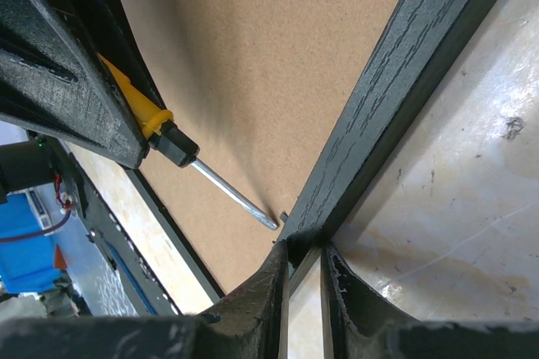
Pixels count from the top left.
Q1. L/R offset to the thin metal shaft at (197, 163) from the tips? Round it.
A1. Left by 0.05 metres.

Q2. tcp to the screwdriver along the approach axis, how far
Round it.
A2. About 0.03 metres.

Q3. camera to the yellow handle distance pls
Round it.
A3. About 0.14 metres.

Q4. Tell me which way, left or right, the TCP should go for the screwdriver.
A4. Left.

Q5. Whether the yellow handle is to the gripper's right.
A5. No.

